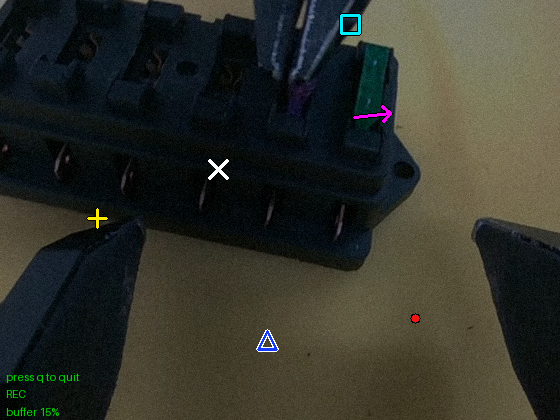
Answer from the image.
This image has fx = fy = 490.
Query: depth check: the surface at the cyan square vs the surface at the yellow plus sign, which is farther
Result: The surface at the yellow plus sign, it's more distant.
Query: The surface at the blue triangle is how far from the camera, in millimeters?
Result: I'd say 109 millimeters.
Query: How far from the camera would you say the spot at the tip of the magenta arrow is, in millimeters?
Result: It's about 101 millimeters away.
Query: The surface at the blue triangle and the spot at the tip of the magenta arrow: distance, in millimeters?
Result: roughly 55 millimeters
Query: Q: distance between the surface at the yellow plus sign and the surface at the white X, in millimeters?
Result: roughly 36 millimeters
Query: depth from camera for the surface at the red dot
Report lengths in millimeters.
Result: Estimated at 114 millimeters.
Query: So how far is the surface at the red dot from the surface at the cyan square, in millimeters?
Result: It's about 66 millimeters.
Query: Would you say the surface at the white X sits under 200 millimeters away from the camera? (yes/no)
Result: yes
